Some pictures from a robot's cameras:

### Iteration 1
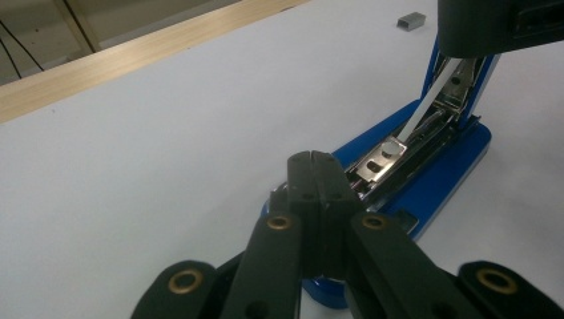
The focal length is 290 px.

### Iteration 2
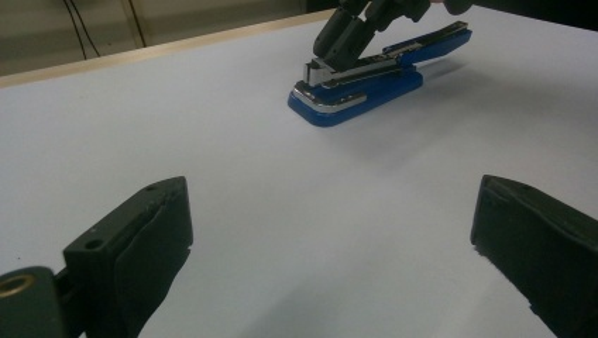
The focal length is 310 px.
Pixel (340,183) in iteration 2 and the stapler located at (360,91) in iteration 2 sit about 10 cm from each other.
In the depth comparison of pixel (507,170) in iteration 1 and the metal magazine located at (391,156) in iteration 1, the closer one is the metal magazine located at (391,156) in iteration 1.
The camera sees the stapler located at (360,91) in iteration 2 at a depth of 26 cm.
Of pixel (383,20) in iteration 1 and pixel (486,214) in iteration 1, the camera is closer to pixel (486,214) in iteration 1.
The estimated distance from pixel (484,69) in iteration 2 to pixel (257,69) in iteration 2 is 25 cm.
